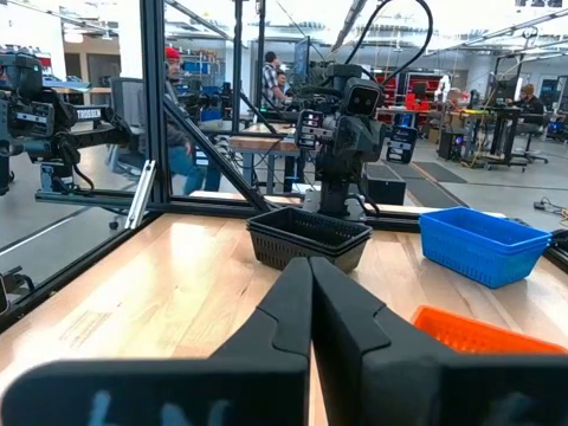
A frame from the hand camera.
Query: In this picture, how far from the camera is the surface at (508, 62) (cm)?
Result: 496.8 cm
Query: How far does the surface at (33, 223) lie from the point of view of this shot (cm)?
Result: 286.1 cm
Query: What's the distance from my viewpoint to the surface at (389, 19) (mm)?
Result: 4488 mm
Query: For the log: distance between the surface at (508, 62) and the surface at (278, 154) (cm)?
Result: 452.9 cm
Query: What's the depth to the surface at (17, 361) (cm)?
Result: 34.2 cm
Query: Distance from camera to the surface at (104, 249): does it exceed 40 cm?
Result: yes
